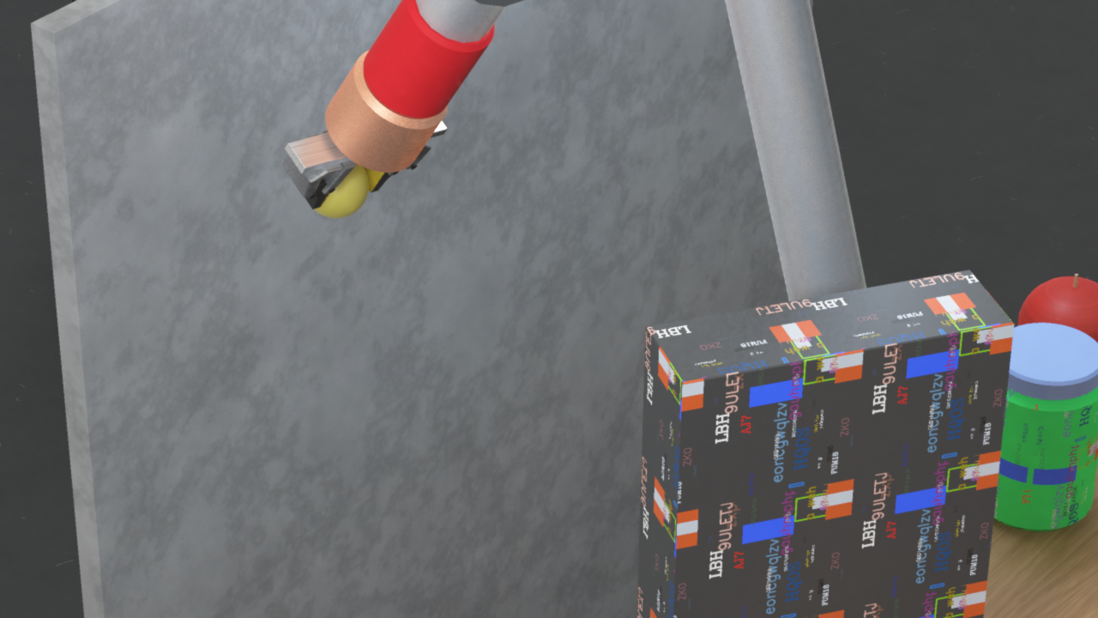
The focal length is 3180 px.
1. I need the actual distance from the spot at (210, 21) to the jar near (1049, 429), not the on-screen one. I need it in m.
around 0.60 m
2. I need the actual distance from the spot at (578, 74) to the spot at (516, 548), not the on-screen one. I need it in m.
around 0.40 m
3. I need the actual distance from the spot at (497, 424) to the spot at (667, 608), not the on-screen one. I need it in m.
around 0.64 m
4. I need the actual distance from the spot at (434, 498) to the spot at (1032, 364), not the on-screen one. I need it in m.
around 0.53 m
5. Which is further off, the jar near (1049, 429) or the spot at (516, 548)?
the spot at (516, 548)
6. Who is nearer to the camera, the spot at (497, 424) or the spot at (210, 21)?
the spot at (210, 21)
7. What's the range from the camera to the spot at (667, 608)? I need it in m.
around 1.82 m
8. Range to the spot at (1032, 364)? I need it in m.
around 2.07 m
